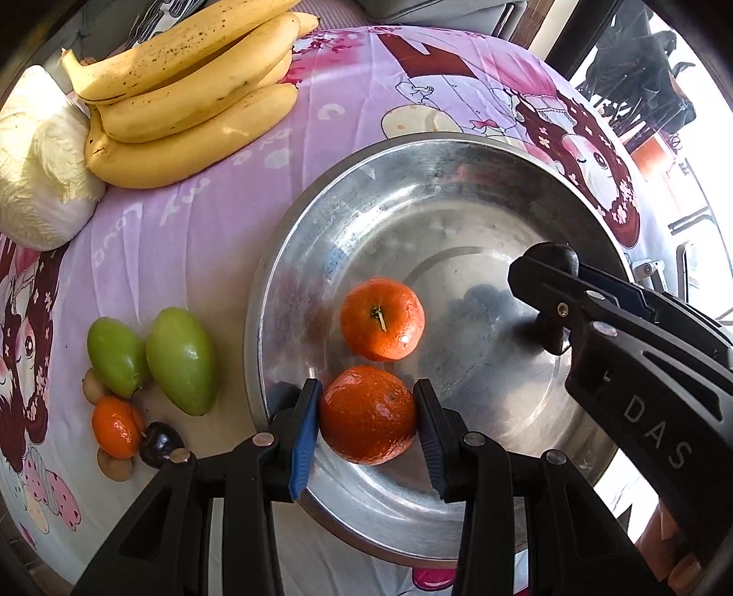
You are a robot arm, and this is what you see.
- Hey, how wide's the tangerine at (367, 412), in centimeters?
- 4 cm
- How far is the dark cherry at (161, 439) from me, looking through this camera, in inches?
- 4 in
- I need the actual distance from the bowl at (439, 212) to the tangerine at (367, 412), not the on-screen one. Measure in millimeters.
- 119 mm
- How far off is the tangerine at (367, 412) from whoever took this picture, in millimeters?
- 94 mm
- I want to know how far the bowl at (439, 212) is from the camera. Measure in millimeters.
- 152 mm
